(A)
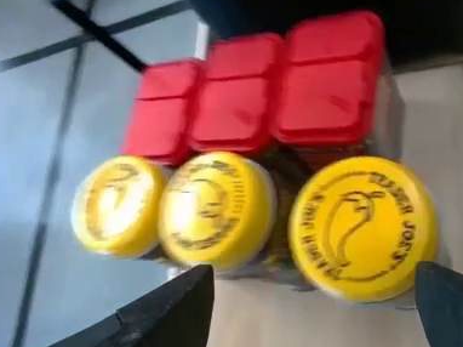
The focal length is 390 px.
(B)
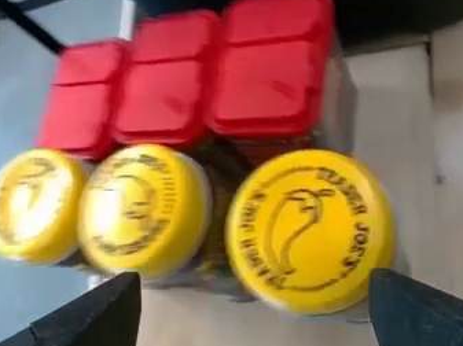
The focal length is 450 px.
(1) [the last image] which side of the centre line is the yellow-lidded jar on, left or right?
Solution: right
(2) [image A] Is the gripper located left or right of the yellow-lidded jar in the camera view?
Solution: left
